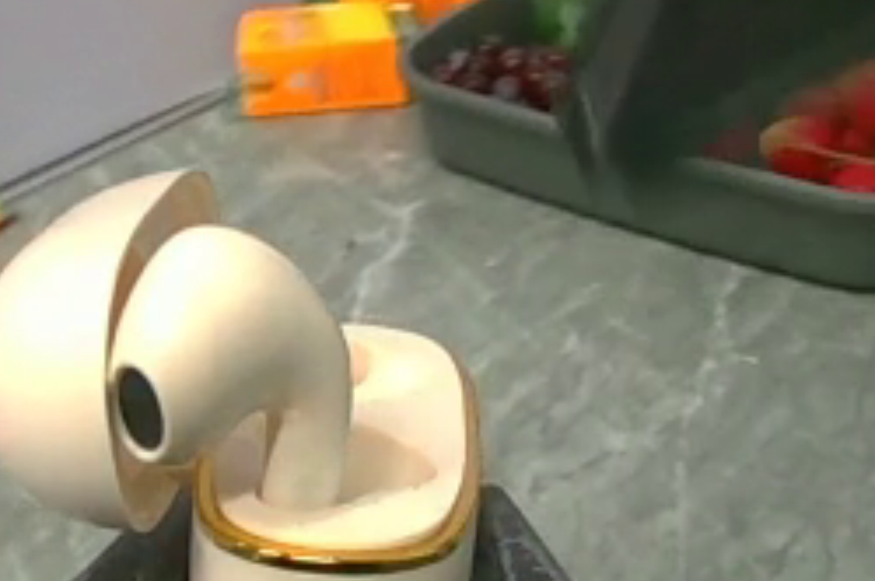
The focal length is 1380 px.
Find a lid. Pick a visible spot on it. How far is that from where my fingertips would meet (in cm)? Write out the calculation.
Where the fingertips would meet: pixel (350, 511), depth ~ 14.9 cm
Lid: pixel (54, 302), depth ~ 9.7 cm
Forward = object depth - fingertip depth = 9.7 - 14.9 = -5.2 cm
Right of the fingertips ~ -1.9 cm
Down from the fingertips ~ -2.1 cm
Straight-line distance = sqrt(forward**2 + right**2 + down**2) = sqrt((-5.2)**2 + (-1.9)**2 + (-2.1)**2) = 5.9 cm
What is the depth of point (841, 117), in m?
0.69
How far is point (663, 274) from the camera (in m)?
0.71
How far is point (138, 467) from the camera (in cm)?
9.8
